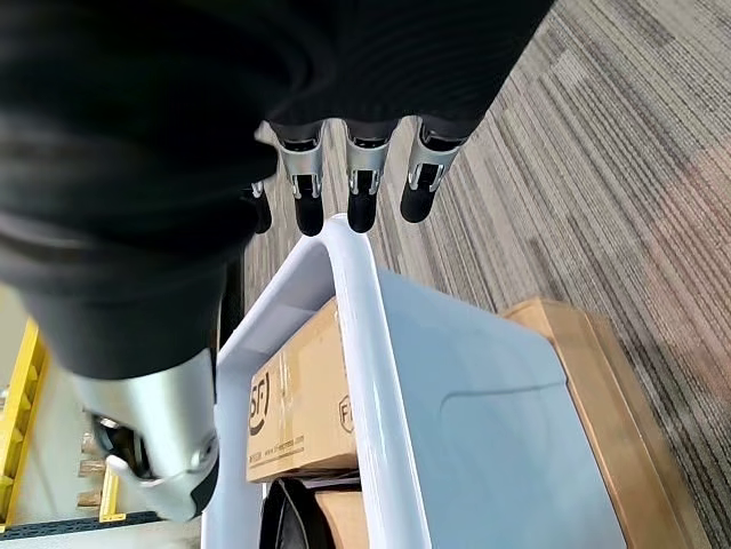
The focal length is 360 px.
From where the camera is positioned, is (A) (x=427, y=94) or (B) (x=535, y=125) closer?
(A) (x=427, y=94)

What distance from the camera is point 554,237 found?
58.5 centimetres

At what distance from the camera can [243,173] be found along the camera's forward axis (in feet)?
0.201

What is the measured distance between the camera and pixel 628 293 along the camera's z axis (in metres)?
0.492

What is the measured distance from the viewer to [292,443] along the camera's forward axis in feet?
1.139

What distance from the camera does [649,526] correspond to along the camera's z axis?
0.343 metres

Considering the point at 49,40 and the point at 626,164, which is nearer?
the point at 49,40

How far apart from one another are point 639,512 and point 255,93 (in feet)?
1.568

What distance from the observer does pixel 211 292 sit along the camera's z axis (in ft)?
0.226

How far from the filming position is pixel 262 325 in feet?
1.281

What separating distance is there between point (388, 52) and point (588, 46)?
30.00 inches

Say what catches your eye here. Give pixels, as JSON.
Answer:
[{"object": "cardboard box", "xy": [297, 400]}]

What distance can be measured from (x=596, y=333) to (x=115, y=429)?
20.34 inches

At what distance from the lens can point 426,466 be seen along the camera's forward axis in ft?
0.629

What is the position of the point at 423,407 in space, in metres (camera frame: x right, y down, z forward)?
(0.045, 0.069, 0.214)

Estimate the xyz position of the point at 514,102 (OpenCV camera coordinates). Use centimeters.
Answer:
(32.0, -36.3, 69.2)

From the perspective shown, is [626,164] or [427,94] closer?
[427,94]

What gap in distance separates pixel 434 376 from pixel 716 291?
433 mm
